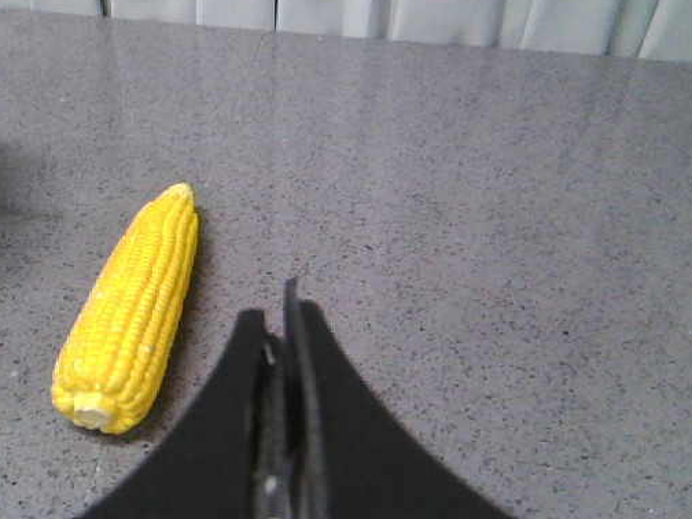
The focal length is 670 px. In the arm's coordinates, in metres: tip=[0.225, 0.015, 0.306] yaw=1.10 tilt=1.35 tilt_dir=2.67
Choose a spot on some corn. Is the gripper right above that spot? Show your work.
Corn: pixel (135, 306)
Where the gripper would land: below the picture
Error right in the picture ≈ -0.072 m
Error up in the picture ≈ 0.169 m
Picture right, in the arm's axes = (cos(yaw), sin(yaw)) = (cos(1.10), sin(1.10)) = (0.454, 0.891)
Picture up, in the arm's axes = (-sin(yaw), cos(yaw)) = (-0.891, 0.454)
Move = error right × picture right + error up × picture up = -0.072 × (0.454, 0.891) + 0.169 × (-0.891, 0.454) = (-0.183, 0.013) m
New position = tip + move = (0.225, 0.015) + (-0.183, 0.013) = (0.042, 0.028) m
Distance to move = √((-0.183)² + 0.013²) = 0.183 m
Lined up (within 0.02 m)? 0.183 ≥ 0.02, so no
